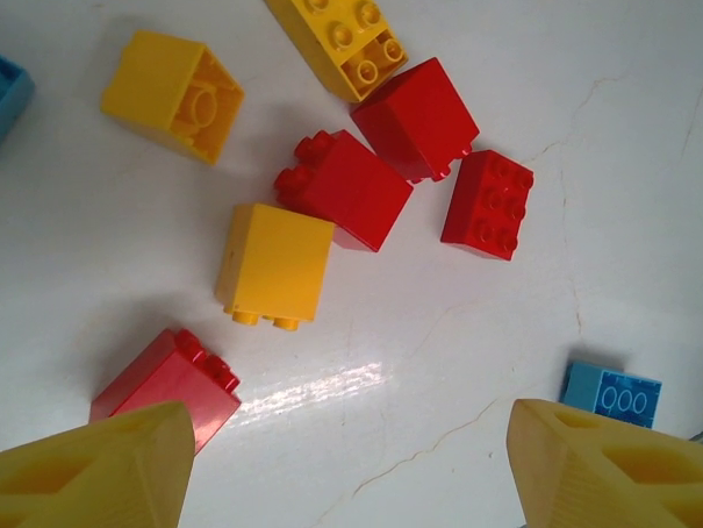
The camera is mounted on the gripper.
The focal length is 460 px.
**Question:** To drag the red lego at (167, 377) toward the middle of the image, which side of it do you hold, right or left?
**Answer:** Right.

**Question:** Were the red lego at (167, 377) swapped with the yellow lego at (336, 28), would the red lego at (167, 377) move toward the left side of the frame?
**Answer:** No.

